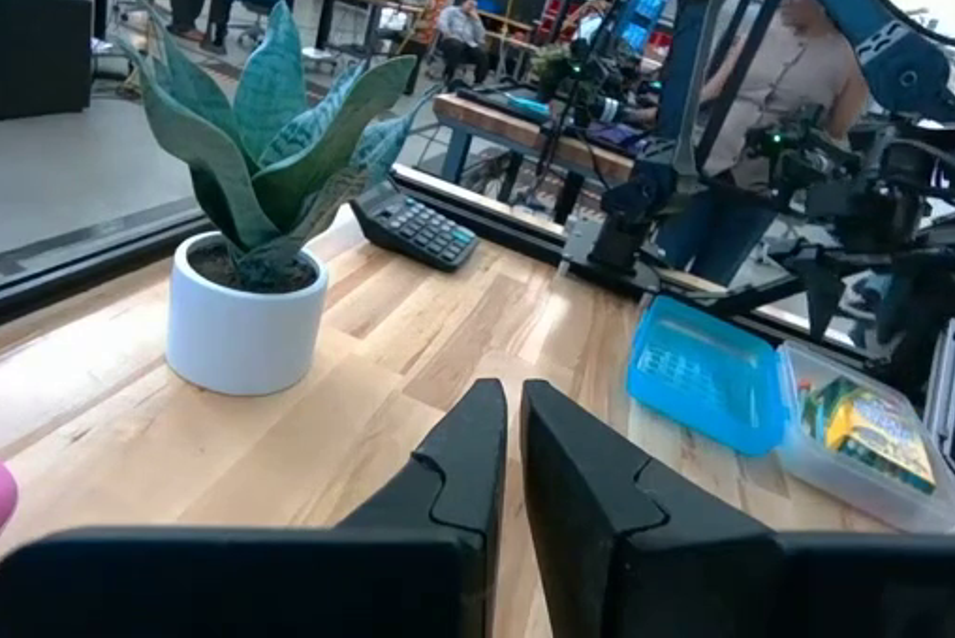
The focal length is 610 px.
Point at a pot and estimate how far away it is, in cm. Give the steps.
Pixel: (243, 334)
Endpoints: (169, 302), (317, 332)
Apparent size = √((317 − 169)² + (332 − 302)²) = 151 px
True size ≈ 9.3 cm
Depth = focal length × true size / apparent size = 610 × 9.3 / 151 = 37.6 cm
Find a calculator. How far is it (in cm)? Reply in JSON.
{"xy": [407, 226], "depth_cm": 68.8}
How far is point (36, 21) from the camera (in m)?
2.648
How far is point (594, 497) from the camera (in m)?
0.066
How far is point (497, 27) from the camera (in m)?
4.257
